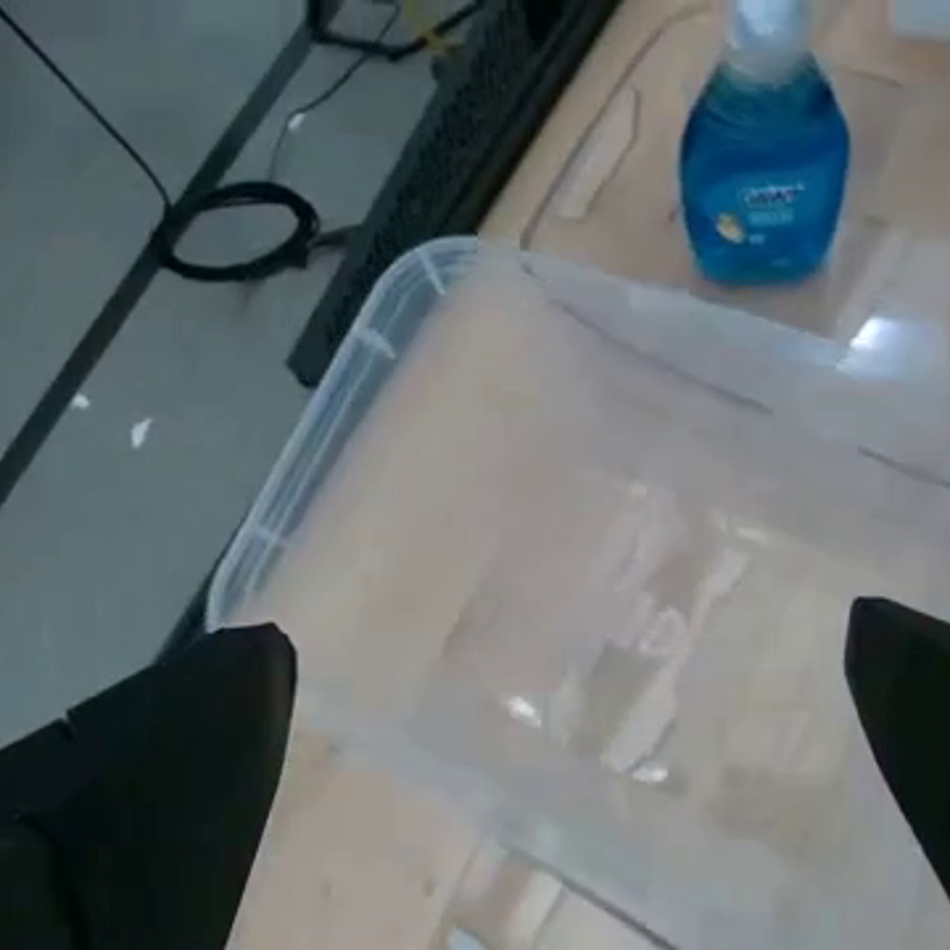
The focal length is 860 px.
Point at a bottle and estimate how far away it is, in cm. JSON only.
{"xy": [761, 159], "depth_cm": 36.9}
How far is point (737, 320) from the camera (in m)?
0.294
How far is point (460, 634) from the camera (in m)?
0.436
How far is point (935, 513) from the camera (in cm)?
39.1
